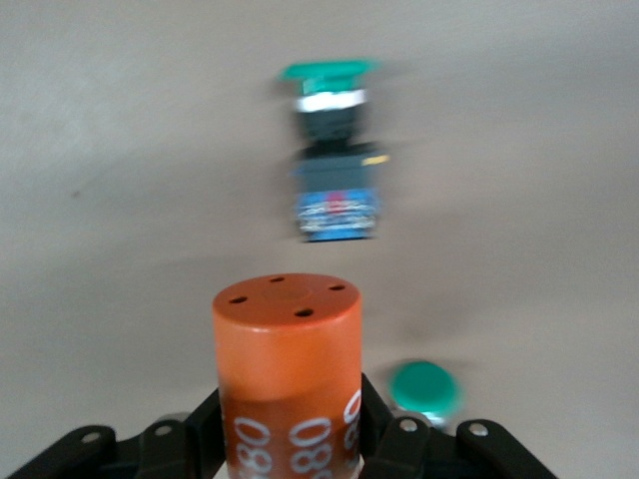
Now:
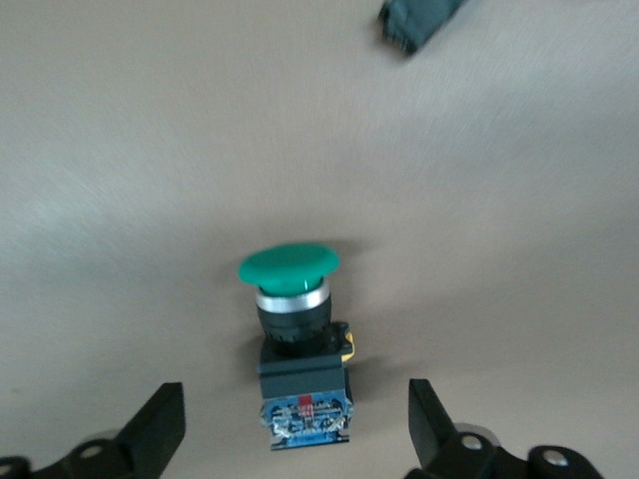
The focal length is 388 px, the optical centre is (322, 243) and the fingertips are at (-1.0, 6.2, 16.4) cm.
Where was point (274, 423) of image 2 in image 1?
[306, 217]
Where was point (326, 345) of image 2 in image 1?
[361, 147]
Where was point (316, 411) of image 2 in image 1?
[345, 208]
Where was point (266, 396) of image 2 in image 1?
[299, 191]
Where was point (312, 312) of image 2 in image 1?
[348, 112]
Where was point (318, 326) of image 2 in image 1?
[353, 127]
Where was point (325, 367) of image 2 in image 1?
[358, 167]
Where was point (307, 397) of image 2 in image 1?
[338, 193]
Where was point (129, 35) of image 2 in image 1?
out of view
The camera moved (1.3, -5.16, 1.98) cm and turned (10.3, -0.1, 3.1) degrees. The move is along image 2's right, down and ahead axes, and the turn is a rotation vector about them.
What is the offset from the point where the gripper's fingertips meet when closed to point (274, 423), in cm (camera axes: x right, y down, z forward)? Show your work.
Same point in image 1: (306, 217)
Lens distortion: small
Without the rotation = (306, 217) rotated by (-10.3, 0.1, -3.1) degrees = (307, 288)
Parallax in y = 288 − 423 = -135 px
Pixels from centre = 288 − 243 = 45 px
Depth = (focal length × move down − pixels from centre × move ahead) / parallax = (388 × (-5.16) − 45 × 1.98) / (-135) = (-2002.08 − 89.1) / (-135) = -2091.18 / (-135) = 15.5 cm
Right of the camera = (x − centre x) × depth / focal length = (274 − 322) × 15.5 / 388 = -1.9 cm
Down from the camera = (y − centre y) × depth / focal length = (423 − 243) × 15.5 / 388 = 7.2 cm
From the fingertips = (right, down, depth) − fingertips = (-1.9, 7.2, 15.5) − (-1.0, 6.2, 16.4) = (-0.9, 1.0, -0.9) cm
Between the fingers? yes
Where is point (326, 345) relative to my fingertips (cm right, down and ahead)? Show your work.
Same point in image 1: (361, 147)
Lens distortion: small
Without the rotation = (361, 147) rotated by (-10.3, 0.1, -3.1) degrees = (357, 217)
Parallax in y = 217 − 345 = -128 px
Pixels from centre = 217 − 243 = -26 px
Depth = (focal length × move down − pixels from centre × move ahead) / parallax = (388 × (-5.16) − (-26) × 1.98) / (-128) = (-2002.08 − (-51.48)) / (-128) = -1950.6 / (-128) = 15.2 cm
Right of the camera = (x − centre x) × depth / focal length = (326 − 322) × 15.2 / 388 = 0.2 cm
Down from the camera = (y − centre y) × depth / focal length = (345 − 243) × 15.2 / 388 = 4.0 cm
From the fingertips = (right, down, depth) − fingertips = (0.2, 4.0, 15.2) − (-1.0, 6.2, 16.4) = (1.2, -2.2, -1.2) cm
Between the fingers? no
